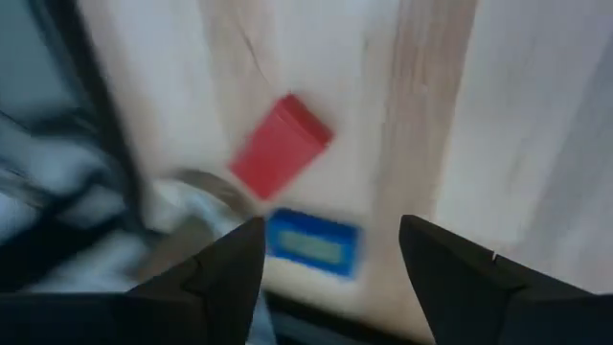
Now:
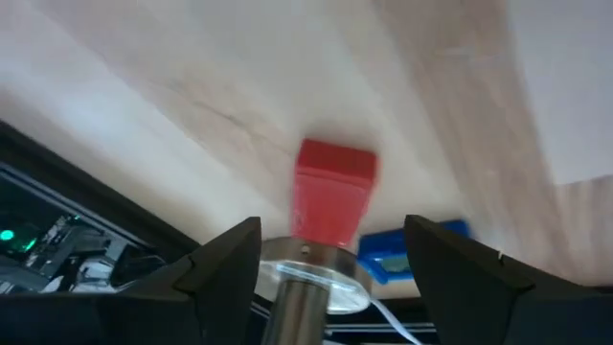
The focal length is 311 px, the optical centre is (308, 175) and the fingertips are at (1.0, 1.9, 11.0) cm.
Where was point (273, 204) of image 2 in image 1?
[226, 134]
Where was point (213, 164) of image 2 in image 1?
[204, 72]
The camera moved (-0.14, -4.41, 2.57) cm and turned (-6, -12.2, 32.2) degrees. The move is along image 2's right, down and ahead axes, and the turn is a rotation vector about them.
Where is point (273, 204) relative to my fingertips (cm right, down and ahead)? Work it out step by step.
Match in image 1: (226, 134)
Lens distortion: small
Without the rotation = (226, 134) rotated by (6, 12.2, -32.2) degrees = (273, 135)
Parallax in y = 135 − 204 = -69 px
Pixels from centre = 135 − 175 = -40 px
Depth = (focal length × move down − pixels from centre × move ahead) / parallax = (311 × (-4.41) − (-40) × 2.57) / (-69) = (-1371.51 − (-102.8)) / (-69) = -1268.71 / (-69) = 18.4 cm
Right of the camera = (x − centre x) × depth / focal length = (273 − 308) × 18.4 / 311 = -2.1 cm
Down from the camera = (y − centre y) × depth / focal length = (204 − 175) × 18.4 / 311 = 1.7 cm
From the fingertips = (right, down, depth) − fingertips = (-2.1, 1.7, 18.4) − (1.0, 1.9, 11.0) = (-3.1, -0.2, 7.4) cm
Between the fingers? no
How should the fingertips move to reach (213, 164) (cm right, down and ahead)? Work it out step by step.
Match in image 1: (204, 72)
Lens distortion: small
Without the rotation = (204, 72) rotated by (6, 12.2, -32.2) degrees = (223, 96)
Parallax in y = 96 − 164 = -68 px
Pixels from centre = 96 − 175 = -79 px
Depth = (focal length × move down − pixels from centre × move ahead) / parallax = (311 × (-4.41) − (-79) × 2.57) / (-68) = (-1371.51 − (-203.03)) / (-68) = -1168.48 / (-68) = 17.2 cm
Right of the camera = (x − centre x) × depth / focal length = (213 − 308) × 17.2 / 311 = -5.3 cm
Down from the camera = (y − centre y) × depth / focal length = (164 − 175) × 17.2 / 311 = -0.6 cm
From the fingertips = (right, down, depth) − fingertips = (-5.3, -0.6, 17.2) − (1.0, 1.9, 11.0) = (-6.3, -2.5, 6.2) cm
Between the fingers? no
